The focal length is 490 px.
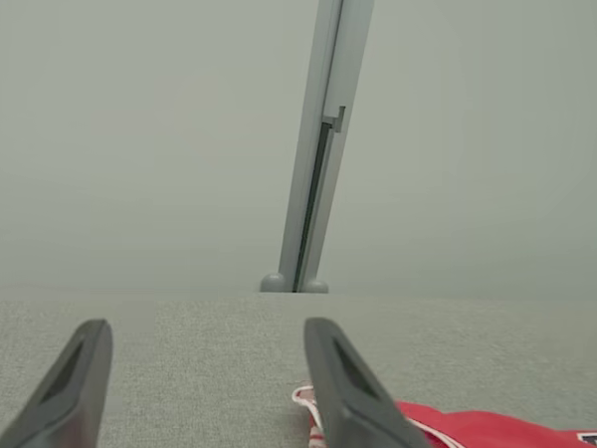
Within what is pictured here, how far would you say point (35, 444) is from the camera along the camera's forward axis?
63 mm

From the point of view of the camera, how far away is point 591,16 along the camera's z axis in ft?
2.477

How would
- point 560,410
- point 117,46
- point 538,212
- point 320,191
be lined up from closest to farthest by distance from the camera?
point 560,410, point 117,46, point 320,191, point 538,212

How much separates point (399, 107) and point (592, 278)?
48.1 cm

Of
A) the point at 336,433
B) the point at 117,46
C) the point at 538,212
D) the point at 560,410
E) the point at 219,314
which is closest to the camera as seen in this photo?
the point at 336,433

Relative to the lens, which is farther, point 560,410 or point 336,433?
point 560,410

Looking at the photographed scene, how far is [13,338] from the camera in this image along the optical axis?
1.046ft

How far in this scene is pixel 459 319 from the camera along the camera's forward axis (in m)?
0.462

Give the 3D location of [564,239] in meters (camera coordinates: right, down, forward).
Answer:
(0.435, 0.030, 0.872)

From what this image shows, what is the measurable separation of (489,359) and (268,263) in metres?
0.451

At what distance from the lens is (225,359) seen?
332 mm

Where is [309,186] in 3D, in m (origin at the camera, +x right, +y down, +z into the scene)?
(0.017, -0.055, 0.768)

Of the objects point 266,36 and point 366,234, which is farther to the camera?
point 366,234

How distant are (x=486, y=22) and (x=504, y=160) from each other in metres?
0.198

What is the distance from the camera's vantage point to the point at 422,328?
431 mm

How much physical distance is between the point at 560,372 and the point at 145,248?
562mm

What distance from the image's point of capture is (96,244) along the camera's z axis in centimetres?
71.5

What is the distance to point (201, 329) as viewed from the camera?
37.2 centimetres

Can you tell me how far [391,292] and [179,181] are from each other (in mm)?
393

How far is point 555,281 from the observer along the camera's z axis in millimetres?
899

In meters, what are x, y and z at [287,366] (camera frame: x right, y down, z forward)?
(-0.007, 0.100, 0.335)

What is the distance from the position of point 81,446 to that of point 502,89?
31.21 inches

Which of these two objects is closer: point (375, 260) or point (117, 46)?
point (117, 46)
